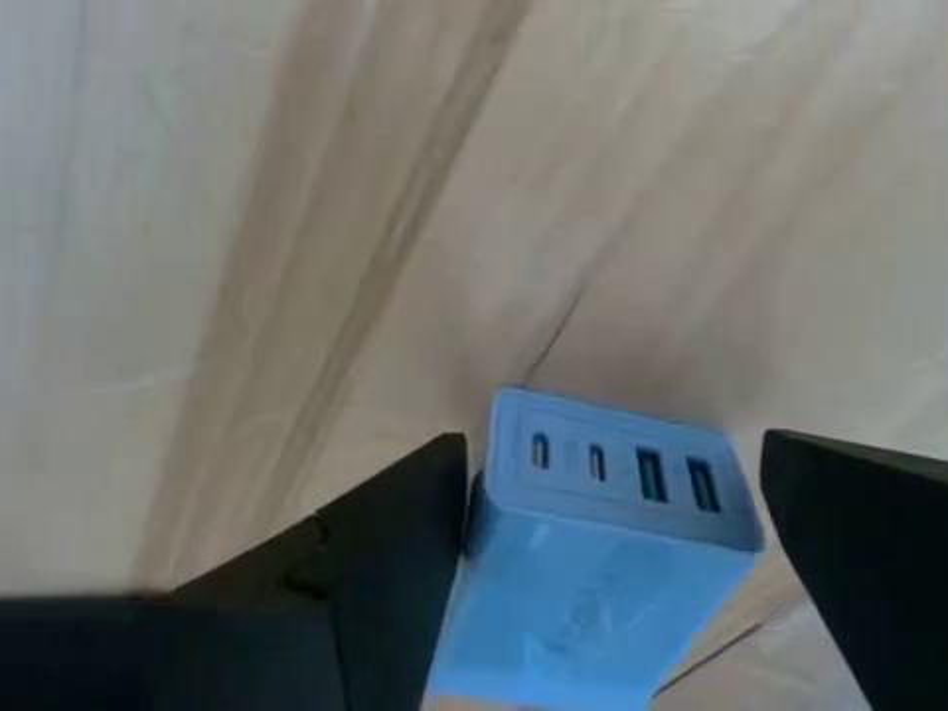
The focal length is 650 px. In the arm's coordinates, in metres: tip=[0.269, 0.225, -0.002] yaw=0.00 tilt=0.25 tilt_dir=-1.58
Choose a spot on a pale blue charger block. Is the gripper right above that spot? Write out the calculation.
Pale blue charger block: at (605, 553)
Where the gripper would land: (624, 462)
Error right in the image: about -0.004 m
Error up in the image: about 0.002 m
Image right, in the arm's axes = (cos(yaw), sin(yaw)) = (cos(0.00), sin(0.00)) = (1.000, 0.000)
Image up, in the arm's axes = (-sin(yaw), cos(yaw)) = (0.000, 1.000)
Move = error right * image right + error up * image up = -0.004 * (1.000, 0.000) + 0.002 * (0.000, 1.000) = (-0.004, 0.002) m
New position = tip + move = (0.269, 0.225) + (-0.004, 0.002) = (0.265, 0.227) m
Distance to move = sqrt((-0.004)^2 + 0.002^2) = 0.004 m
Lined up (within 0.02 m)? 0.004 < 0.02, so yes
